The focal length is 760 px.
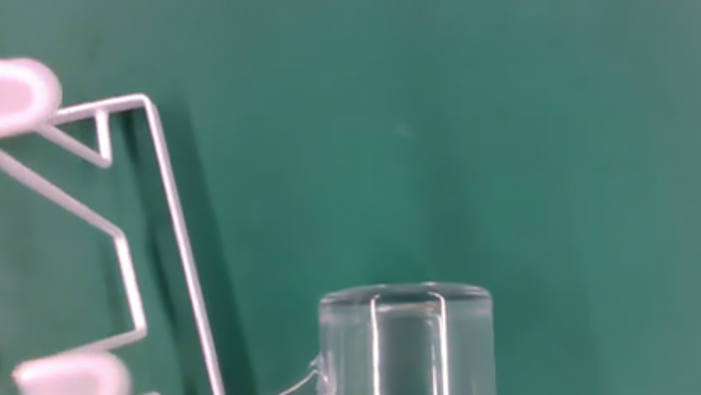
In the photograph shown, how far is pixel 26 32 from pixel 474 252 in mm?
229

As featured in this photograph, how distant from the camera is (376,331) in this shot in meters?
0.34

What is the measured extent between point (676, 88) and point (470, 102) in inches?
4.06

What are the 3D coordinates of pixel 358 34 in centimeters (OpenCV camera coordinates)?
(0.4, -7.7, 36.9)

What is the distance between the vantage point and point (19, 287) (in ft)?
1.16

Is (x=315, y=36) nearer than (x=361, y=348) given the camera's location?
No

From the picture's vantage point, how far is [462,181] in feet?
1.19

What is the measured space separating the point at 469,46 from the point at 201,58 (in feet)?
0.41

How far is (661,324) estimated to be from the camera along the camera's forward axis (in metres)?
0.35

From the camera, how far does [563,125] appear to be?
0.36 meters

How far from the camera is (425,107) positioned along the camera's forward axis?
0.37 m

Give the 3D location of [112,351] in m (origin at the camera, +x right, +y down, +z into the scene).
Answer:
(-0.107, 0.070, 0.351)

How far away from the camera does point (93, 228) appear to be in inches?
14.06

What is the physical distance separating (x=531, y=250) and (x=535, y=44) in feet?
0.33

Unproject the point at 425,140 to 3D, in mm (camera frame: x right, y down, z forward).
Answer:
(36, -27, 364)

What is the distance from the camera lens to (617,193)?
0.36 metres

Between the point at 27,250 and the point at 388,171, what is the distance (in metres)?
0.17

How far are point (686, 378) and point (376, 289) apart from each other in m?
0.16

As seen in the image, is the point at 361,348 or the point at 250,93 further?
the point at 250,93

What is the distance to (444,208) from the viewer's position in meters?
0.36
